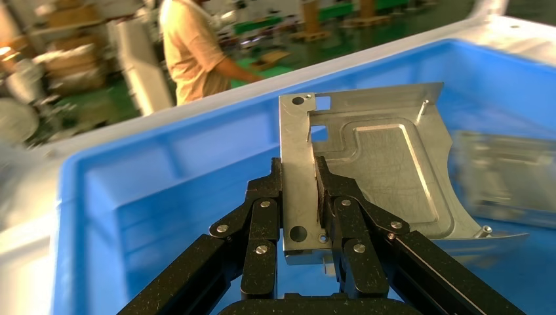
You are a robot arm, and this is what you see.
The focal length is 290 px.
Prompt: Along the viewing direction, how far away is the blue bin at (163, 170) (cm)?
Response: 28.0 centimetres

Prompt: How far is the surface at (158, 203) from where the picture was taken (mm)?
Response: 278 millimetres

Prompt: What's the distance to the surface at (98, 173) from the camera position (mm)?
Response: 252 millimetres

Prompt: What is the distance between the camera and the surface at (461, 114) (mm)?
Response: 350 millimetres

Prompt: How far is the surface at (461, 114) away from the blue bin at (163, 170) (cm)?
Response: 35.3 centimetres

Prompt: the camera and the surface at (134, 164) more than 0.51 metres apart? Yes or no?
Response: no

